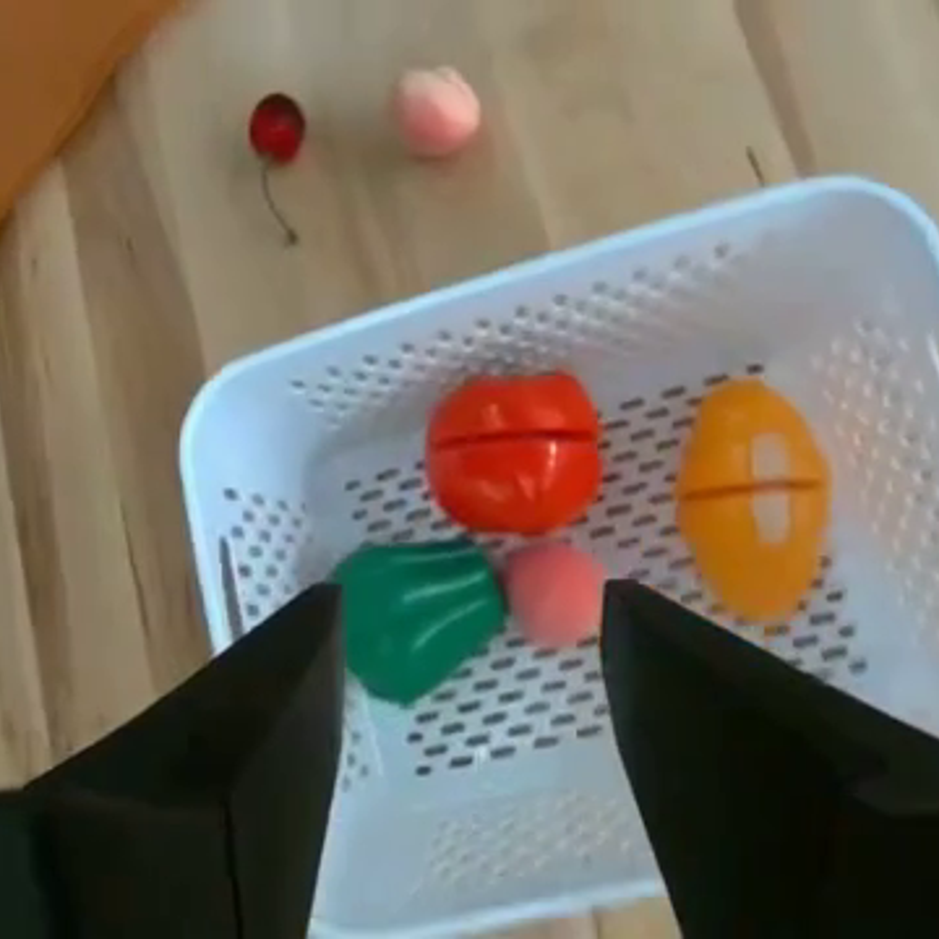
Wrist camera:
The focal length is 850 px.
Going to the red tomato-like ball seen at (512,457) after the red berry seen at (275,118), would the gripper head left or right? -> right
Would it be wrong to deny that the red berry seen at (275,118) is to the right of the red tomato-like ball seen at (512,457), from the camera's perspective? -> no
